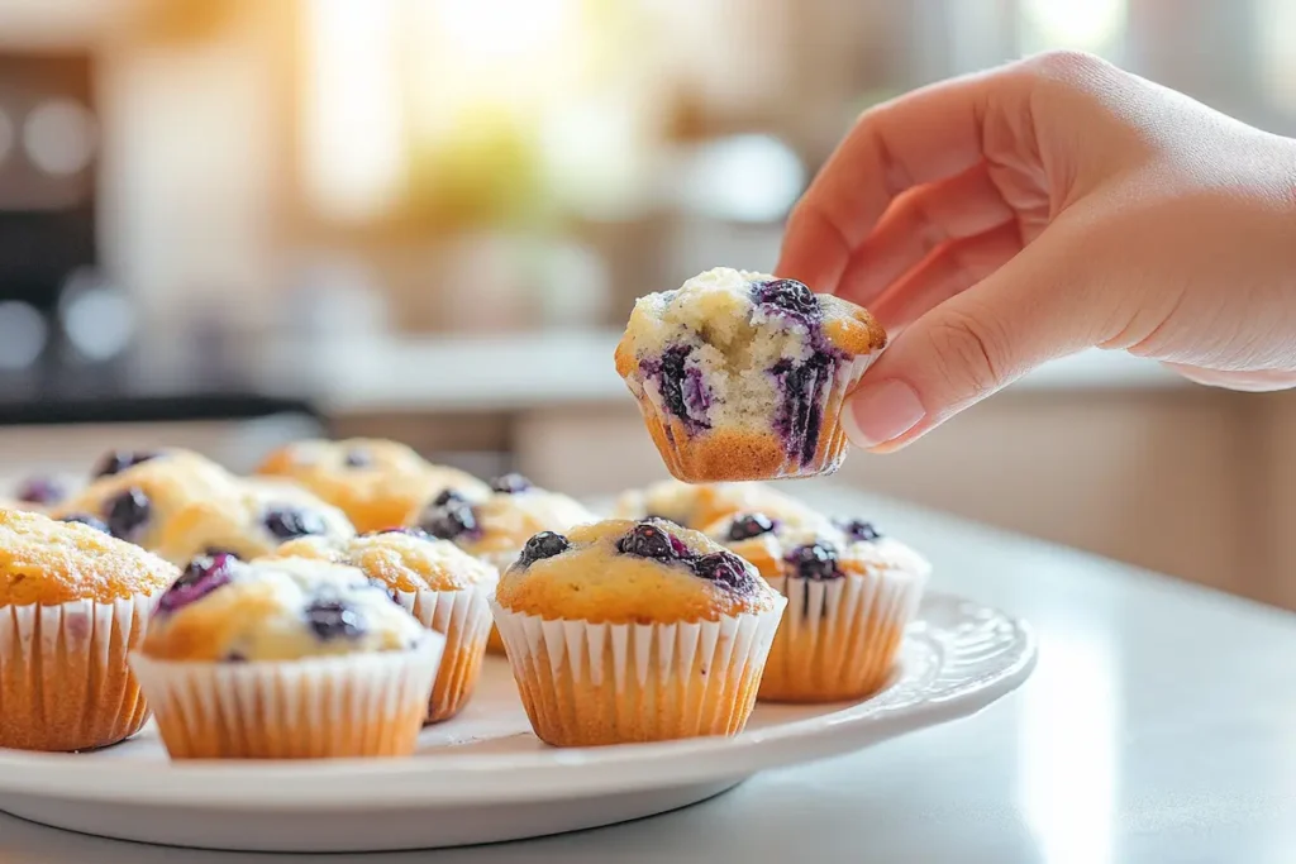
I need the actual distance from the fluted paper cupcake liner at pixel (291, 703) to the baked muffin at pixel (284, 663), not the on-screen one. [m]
0.009 meters
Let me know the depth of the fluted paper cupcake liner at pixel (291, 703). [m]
0.462 meters
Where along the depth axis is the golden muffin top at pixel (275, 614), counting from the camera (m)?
0.469 meters
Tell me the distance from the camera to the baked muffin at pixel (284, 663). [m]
0.461 meters
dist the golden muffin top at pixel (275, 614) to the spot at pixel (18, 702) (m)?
0.091 meters
